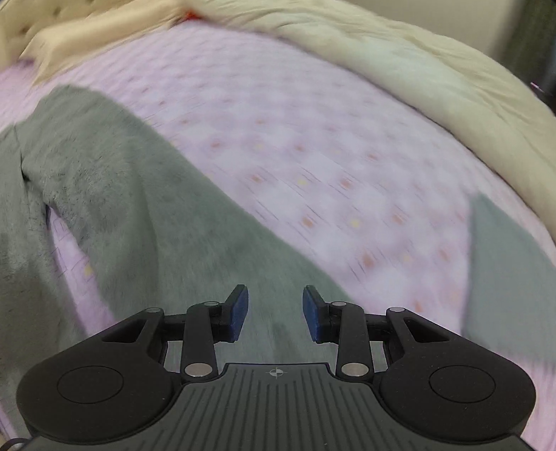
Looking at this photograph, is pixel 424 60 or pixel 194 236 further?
pixel 424 60

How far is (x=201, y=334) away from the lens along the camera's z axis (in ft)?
0.239

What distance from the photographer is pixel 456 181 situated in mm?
334

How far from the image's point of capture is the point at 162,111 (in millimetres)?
319

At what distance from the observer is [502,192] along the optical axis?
35.5 cm

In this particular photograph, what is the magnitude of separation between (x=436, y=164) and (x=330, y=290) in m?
0.279

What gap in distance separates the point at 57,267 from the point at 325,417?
254 millimetres

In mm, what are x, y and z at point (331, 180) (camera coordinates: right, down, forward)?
(59, -50, 288)

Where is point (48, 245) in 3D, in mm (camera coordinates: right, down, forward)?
(-225, 17, 188)

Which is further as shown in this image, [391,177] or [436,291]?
[391,177]

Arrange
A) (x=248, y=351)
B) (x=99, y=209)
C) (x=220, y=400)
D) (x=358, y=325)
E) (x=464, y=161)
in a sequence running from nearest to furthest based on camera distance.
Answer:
(x=220, y=400), (x=358, y=325), (x=248, y=351), (x=99, y=209), (x=464, y=161)

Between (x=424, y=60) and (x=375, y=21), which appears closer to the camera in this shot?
(x=424, y=60)

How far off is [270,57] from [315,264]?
44.7cm

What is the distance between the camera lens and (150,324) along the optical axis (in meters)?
0.076

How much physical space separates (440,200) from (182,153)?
325 mm

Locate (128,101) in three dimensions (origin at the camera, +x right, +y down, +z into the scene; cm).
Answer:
(-22.7, -19.1, 32.8)

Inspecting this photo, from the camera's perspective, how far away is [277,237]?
0.772 ft

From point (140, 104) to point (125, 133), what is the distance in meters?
0.080

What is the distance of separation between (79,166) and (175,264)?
6.92 inches

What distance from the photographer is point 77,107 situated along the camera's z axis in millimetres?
296

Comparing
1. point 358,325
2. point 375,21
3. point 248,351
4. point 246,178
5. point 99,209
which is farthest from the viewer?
point 375,21

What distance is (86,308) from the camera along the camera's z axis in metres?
0.170

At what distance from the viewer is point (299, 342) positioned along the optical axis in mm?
186
